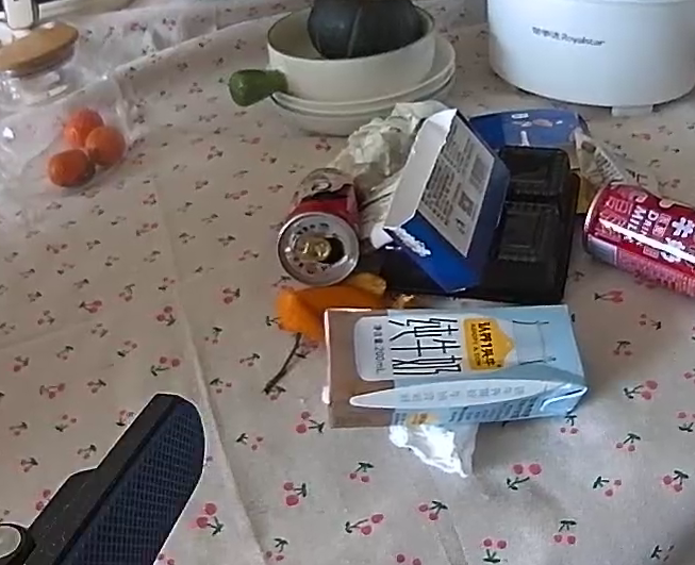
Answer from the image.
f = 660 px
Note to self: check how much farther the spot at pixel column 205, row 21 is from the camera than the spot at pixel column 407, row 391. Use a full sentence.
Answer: Subtracting the depth of the spot at pixel column 407, row 391 from that of the spot at pixel column 205, row 21 gives 36.4 centimetres.
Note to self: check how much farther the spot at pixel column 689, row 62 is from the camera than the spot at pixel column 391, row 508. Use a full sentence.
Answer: Subtracting the depth of the spot at pixel column 391, row 508 from that of the spot at pixel column 689, row 62 gives 22.3 centimetres.
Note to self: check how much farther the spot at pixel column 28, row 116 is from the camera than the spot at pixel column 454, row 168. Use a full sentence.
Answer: Subtracting the depth of the spot at pixel column 454, row 168 from that of the spot at pixel column 28, row 116 gives 23.5 centimetres.
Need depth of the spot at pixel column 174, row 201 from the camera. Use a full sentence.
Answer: The spot at pixel column 174, row 201 has a depth from the camera of 51.7 centimetres.
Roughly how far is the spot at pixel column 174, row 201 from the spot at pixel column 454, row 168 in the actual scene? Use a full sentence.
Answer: The distance from the spot at pixel column 174, row 201 to the spot at pixel column 454, row 168 is 26.2 centimetres.
